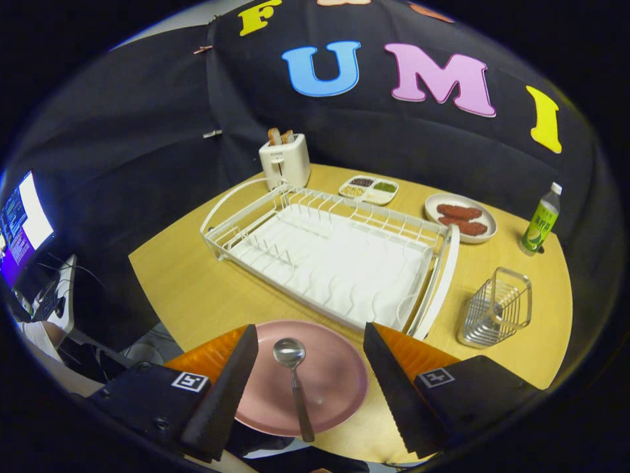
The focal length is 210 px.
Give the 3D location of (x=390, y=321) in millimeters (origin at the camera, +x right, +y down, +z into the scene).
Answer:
(106, 134, 264)

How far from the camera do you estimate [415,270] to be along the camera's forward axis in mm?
335

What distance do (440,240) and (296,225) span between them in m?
0.313

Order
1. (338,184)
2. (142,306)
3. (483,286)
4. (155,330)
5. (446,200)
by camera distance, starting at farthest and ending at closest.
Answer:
1. (155,330)
2. (142,306)
3. (338,184)
4. (446,200)
5. (483,286)

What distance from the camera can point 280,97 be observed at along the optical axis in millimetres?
693

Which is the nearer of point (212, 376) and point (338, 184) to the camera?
point (212, 376)

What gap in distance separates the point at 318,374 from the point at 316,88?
0.905 meters

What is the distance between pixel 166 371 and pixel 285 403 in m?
0.201

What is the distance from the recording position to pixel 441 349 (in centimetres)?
21.6

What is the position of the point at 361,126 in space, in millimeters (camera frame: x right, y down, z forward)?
(160, -438, 643)

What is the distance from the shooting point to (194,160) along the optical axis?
85.1 cm

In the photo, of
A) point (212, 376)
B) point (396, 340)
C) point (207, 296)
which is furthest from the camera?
point (207, 296)

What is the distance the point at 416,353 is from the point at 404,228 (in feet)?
1.236

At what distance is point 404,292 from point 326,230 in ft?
0.710

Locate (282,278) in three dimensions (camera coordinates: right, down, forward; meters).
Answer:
(-0.055, 0.082, 0.356)

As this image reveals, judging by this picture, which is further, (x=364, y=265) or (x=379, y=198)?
(x=379, y=198)

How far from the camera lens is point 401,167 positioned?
2.195ft

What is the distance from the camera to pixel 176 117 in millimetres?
677

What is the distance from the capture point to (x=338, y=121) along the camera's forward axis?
2.201 ft

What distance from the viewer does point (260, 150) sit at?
1.753 feet

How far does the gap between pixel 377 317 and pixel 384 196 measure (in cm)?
37.5

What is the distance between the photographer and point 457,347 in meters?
0.211

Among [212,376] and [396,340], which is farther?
[396,340]
